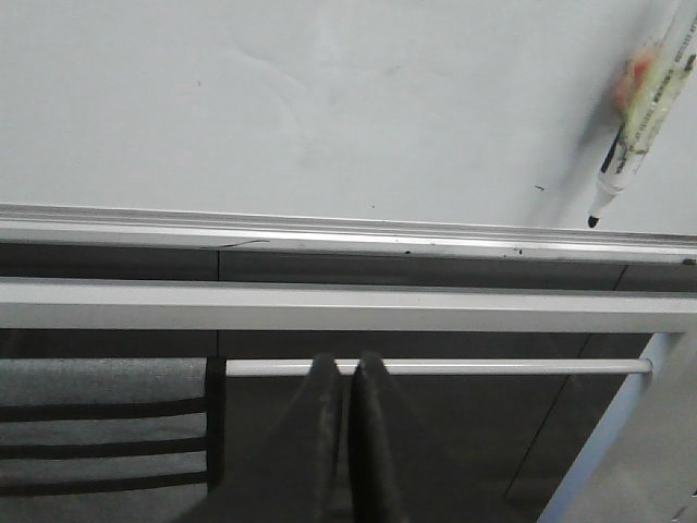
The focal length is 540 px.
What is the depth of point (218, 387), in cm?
33.2
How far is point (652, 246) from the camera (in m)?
0.31
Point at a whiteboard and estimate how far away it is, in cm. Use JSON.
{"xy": [441, 111], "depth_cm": 24.6}
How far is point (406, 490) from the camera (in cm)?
6.7
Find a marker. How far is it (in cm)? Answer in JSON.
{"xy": [655, 78], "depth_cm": 22.9}
